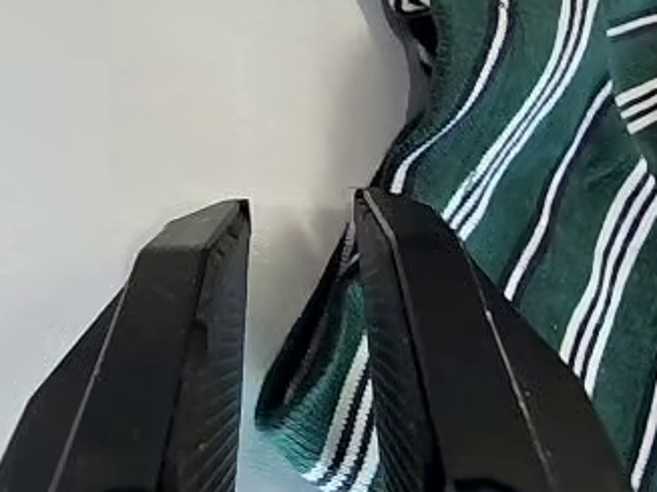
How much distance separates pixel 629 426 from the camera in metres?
0.15

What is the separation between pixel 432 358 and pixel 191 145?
70mm

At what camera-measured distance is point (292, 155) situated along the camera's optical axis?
12.9 cm

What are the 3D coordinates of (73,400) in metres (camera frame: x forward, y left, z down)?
(0.059, 0.025, 0.015)

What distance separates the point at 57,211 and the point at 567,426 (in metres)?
0.08

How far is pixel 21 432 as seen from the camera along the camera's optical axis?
2.25 inches

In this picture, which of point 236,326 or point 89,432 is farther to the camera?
point 236,326

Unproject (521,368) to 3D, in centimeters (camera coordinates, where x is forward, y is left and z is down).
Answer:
(6.6, -1.9, 1.2)

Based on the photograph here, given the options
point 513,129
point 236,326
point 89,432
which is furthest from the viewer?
point 513,129

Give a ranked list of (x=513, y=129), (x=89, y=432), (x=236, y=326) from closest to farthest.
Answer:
(x=89, y=432), (x=236, y=326), (x=513, y=129)

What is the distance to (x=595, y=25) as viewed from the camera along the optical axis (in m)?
0.15

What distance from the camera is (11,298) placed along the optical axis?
9.7 centimetres

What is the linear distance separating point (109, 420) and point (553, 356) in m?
0.04

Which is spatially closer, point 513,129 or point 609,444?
point 609,444

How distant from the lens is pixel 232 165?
0.12 metres

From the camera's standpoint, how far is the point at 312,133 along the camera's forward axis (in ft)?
0.44

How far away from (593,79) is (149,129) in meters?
0.11

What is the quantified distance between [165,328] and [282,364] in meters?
0.05

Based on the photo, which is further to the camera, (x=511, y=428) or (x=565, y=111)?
(x=565, y=111)

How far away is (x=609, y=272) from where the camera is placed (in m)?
0.15

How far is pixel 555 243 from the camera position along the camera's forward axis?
0.14m

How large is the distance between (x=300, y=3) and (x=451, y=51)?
0.04 meters

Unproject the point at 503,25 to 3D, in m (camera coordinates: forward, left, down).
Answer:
(0.133, -0.038, -0.048)
